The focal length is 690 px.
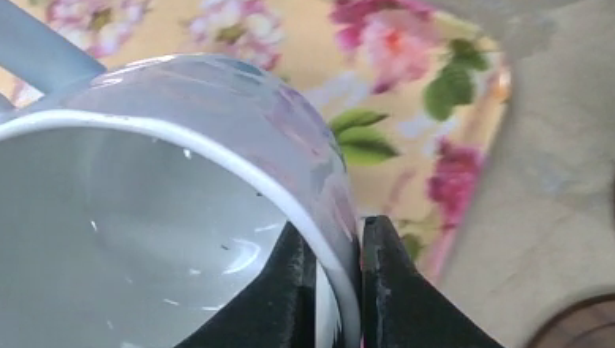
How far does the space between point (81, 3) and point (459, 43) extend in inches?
5.81

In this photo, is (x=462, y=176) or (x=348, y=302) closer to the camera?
(x=348, y=302)

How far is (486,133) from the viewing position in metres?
0.255

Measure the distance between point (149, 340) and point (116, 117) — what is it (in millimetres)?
82

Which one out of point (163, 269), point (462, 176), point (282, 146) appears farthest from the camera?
point (462, 176)

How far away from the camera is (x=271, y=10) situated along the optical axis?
10.52 inches

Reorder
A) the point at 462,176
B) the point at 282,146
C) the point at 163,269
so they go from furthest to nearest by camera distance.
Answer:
the point at 462,176 > the point at 163,269 > the point at 282,146

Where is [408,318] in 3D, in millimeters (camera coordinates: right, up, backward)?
(13, -19, -89)

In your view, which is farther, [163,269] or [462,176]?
[462,176]

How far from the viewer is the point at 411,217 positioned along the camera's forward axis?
0.884ft

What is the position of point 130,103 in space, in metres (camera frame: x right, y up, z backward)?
(-0.029, 0.012, -0.116)

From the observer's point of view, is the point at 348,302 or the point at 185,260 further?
the point at 185,260

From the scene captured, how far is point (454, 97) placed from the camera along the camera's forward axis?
0.265 metres

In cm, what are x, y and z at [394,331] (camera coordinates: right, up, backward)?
(1.1, -1.9, -8.4)

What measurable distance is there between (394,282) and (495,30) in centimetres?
18.9

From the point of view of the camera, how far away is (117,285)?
0.176m

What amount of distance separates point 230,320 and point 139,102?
45 mm

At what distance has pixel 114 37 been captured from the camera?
0.890ft

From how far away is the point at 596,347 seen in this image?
0.266 m

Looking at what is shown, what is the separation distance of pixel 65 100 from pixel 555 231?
0.209m

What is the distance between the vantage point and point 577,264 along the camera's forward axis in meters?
0.270

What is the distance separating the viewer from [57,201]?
16.3cm
